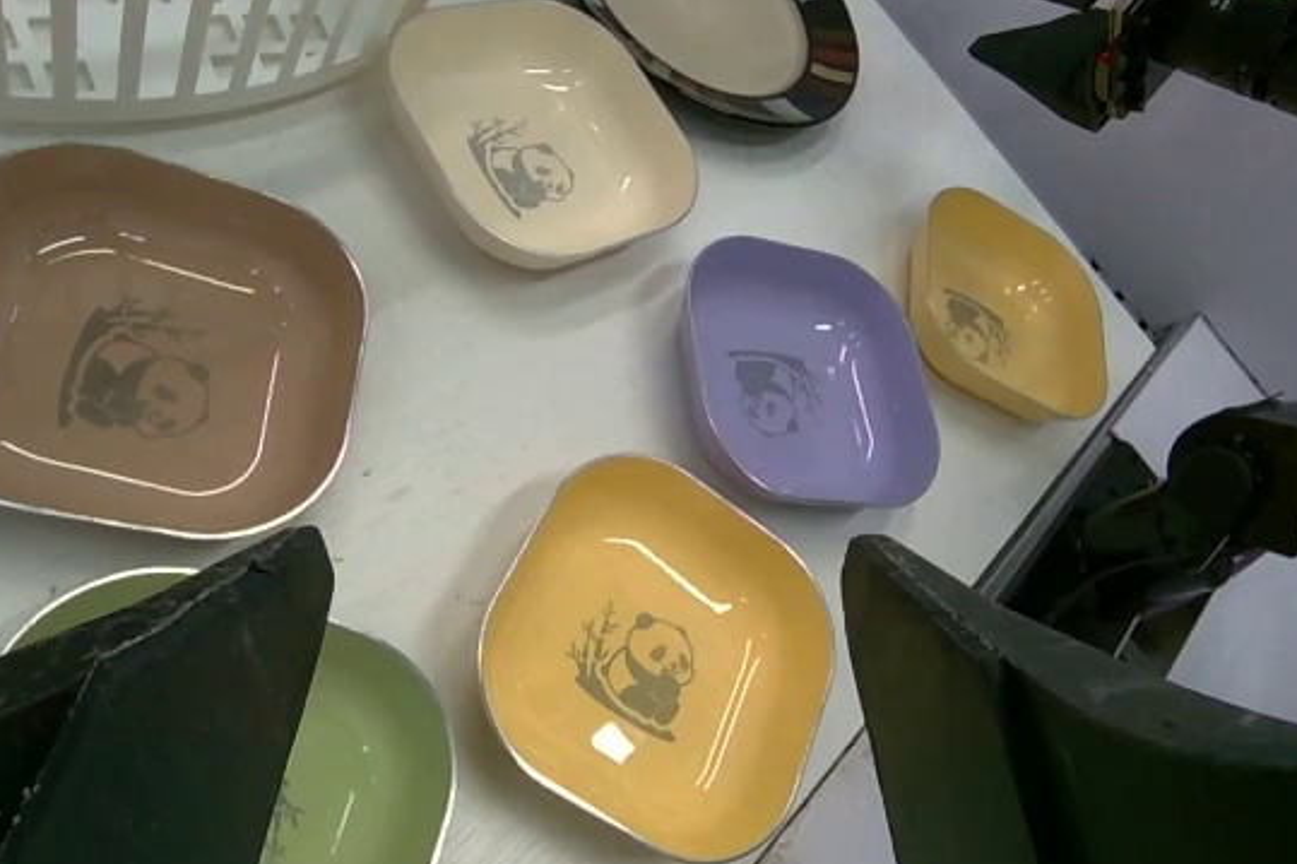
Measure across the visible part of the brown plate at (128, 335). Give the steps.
Actual size ~ 13.5 cm
Edge pixels: (91, 518), (154, 162)
Size in pixels = sqrt((154 - 91)**2 + (518 - 162)**2) = 362 px
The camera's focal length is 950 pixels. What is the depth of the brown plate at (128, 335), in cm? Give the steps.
Depth = focal length * actual size / size in pixels = 950 * 13.5 / 362 = 35.4 cm
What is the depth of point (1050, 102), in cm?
51.7
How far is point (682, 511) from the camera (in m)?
0.413
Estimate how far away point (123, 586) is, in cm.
29.8
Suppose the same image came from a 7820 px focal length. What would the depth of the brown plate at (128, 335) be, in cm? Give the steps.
Depth = focal length * actual size / size in pixels = 7820 * 13.5 / 362 = 291.6 cm
